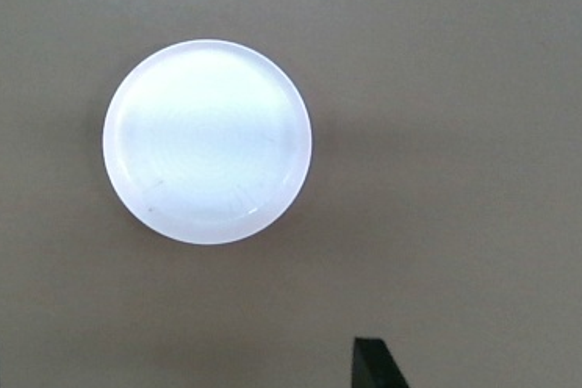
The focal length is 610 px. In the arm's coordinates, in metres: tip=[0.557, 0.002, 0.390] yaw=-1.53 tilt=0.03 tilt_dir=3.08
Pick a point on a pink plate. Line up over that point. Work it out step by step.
Pink plate: at (207, 141)
Going straight down, the gripper lands at: (206, 134)
Error right in the picture ≈ 0.000 m
Error up in the picture ≈ -0.007 m
Picture right, in the arm's axes = (cos(yaw), sin(yaw)) = (cos(-1.53), sin(-1.53)) = (0.041, -0.999)
Picture up, in the arm's axes = (-sin(yaw), cos(yaw)) = (0.999, 0.041)
Move = error right × picture right + error up × picture up = 0.000 × (0.041, -0.999) + (-0.007) × (0.999, 0.041) = (-0.007, 0.000) m
Goal = tip + move = (0.557, 0.002) + (-0.007, 0.000) = (0.550, 0.002) m
Length of the move = √((-0.007)² + 0.000²) = 0.007 m
Lined up already (within 0.02 m)? 0.007 < 0.02, so yes
